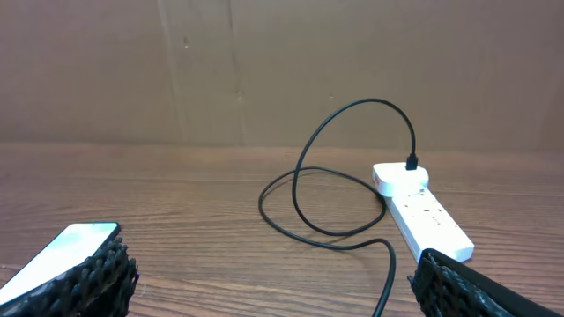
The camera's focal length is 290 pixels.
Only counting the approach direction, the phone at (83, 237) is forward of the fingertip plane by 22.4 cm.
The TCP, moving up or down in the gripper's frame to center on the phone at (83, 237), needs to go 18.1 cm down.
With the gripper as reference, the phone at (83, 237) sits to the left.
